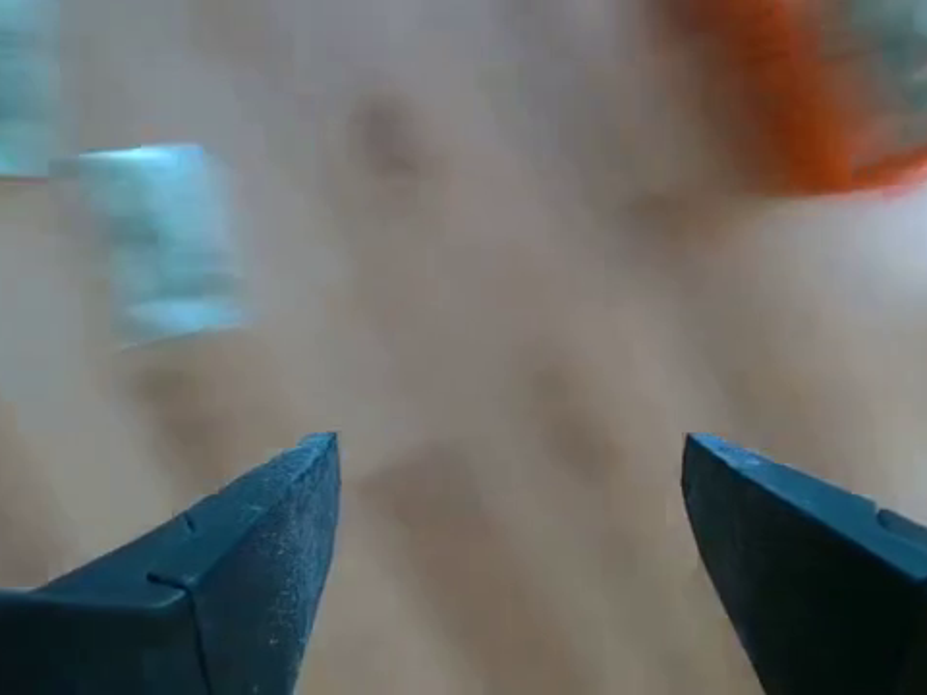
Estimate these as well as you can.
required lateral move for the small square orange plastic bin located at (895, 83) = right
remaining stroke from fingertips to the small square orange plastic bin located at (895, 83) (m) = 0.166
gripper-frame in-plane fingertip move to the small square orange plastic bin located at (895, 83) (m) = 0.158 right, 0.068 up
